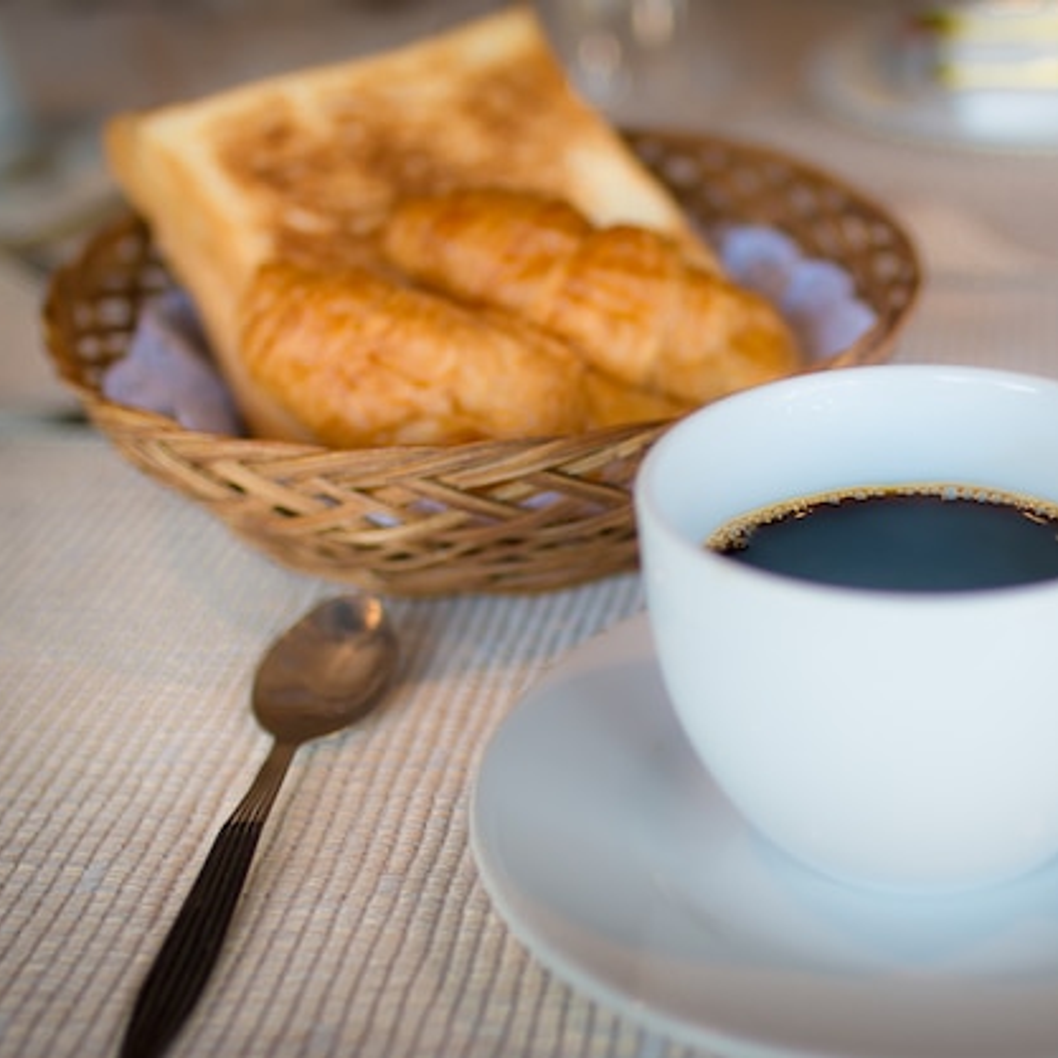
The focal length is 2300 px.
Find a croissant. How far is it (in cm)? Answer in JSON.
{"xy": [594, 290], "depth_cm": 51.0}
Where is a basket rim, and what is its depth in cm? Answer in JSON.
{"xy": [478, 447], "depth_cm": 43.6}
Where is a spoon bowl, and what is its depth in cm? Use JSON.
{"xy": [326, 671], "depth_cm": 45.3}
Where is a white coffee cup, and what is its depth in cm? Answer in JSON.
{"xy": [970, 671], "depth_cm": 34.8}
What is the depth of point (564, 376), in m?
0.492
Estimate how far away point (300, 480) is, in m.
0.447
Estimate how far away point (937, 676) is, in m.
0.348
